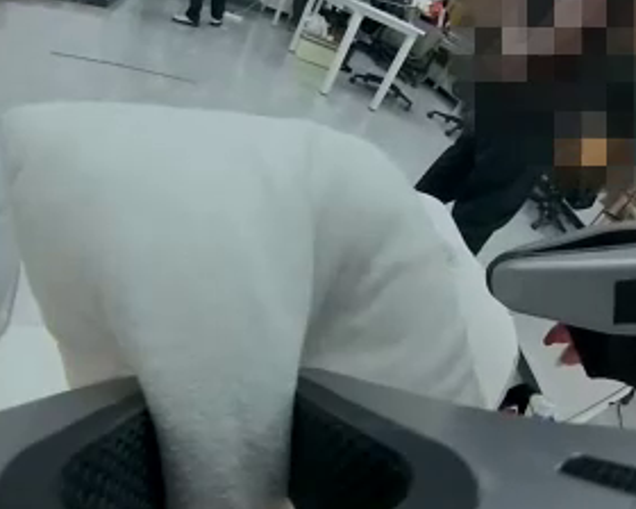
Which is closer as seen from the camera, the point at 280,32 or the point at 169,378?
the point at 169,378

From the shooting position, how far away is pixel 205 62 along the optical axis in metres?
2.123

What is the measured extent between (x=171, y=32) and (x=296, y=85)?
3.820ft

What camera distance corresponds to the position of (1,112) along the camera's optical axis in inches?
37.31

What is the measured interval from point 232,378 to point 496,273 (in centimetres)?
14.0

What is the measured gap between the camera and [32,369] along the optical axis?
41.4cm

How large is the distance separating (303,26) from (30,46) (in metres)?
2.556

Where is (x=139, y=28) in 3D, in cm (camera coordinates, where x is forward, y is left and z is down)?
(211.9, 135.7, -182.3)

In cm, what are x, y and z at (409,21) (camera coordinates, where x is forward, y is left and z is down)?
(238.5, -81.3, -178.1)

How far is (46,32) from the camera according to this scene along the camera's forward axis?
4.946 feet

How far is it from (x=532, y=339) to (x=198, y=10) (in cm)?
352.9

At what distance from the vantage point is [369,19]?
2990 mm

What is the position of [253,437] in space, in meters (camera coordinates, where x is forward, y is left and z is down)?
(0.097, 0.017, 0.055)

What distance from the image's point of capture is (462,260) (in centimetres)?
53.9

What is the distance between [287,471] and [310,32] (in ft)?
12.058

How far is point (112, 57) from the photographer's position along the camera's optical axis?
162.4 cm

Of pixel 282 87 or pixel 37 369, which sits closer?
pixel 37 369

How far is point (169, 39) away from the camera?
2177 mm

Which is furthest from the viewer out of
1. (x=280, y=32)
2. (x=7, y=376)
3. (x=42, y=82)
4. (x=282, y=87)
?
(x=280, y=32)

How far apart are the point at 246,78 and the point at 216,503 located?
2.546m

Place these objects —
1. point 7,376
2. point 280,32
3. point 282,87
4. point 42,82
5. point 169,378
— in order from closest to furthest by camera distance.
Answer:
point 169,378 < point 7,376 < point 42,82 < point 282,87 < point 280,32

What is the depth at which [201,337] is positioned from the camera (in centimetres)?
8.9
